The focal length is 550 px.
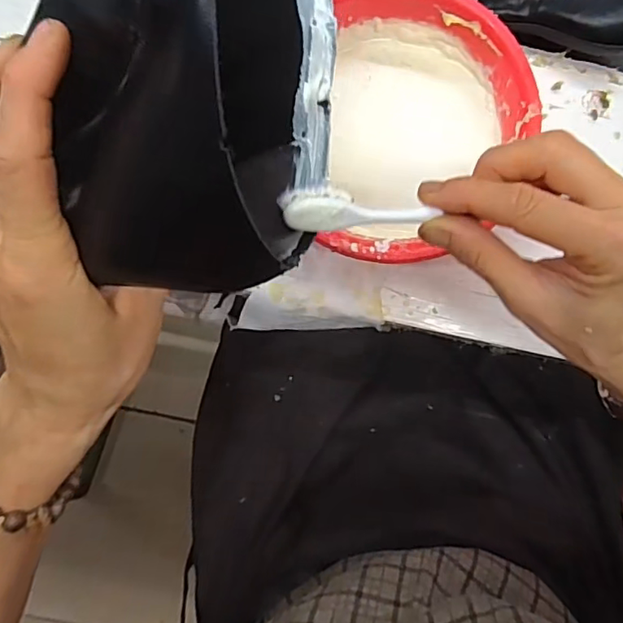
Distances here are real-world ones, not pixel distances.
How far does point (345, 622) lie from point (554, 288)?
20.5cm

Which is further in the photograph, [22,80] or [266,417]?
[266,417]

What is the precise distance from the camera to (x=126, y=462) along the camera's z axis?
1234mm

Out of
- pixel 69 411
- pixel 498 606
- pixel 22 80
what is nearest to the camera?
pixel 22 80

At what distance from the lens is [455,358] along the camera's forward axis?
1.655ft

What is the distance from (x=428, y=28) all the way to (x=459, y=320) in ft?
0.739

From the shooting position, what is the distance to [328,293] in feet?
1.383

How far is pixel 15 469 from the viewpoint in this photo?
27.4 cm

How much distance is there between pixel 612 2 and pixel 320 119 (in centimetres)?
29.5

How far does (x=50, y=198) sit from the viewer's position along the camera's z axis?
212mm

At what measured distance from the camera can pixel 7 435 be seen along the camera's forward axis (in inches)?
10.78

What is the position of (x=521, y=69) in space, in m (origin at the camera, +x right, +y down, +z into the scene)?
(0.142, -0.163, 0.333)

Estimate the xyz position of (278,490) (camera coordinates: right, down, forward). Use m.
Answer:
(-0.021, 0.135, 0.470)

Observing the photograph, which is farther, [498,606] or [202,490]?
[202,490]

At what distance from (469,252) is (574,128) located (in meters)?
0.239

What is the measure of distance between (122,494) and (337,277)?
97.6 cm

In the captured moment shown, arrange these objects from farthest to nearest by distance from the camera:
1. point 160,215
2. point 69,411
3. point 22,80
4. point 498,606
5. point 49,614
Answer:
point 49,614, point 498,606, point 69,411, point 160,215, point 22,80

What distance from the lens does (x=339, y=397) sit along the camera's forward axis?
1.579 ft

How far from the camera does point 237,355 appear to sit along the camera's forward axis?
0.514 metres

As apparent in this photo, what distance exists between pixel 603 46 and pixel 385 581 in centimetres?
39.9

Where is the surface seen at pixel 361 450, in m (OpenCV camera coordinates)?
(0.044, 0.108, 0.468)

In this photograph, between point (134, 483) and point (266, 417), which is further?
point (134, 483)

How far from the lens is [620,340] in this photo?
235 mm
